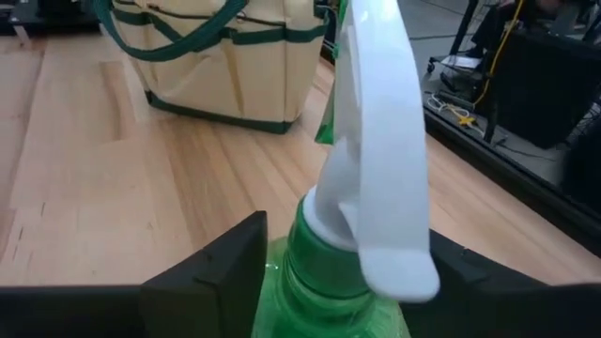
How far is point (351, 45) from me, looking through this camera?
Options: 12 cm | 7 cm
7 cm

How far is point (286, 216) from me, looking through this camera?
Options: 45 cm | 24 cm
24 cm

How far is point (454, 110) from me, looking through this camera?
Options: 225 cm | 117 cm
225 cm

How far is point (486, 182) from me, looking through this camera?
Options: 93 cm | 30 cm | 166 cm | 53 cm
30 cm

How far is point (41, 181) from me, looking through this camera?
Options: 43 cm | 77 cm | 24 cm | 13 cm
24 cm

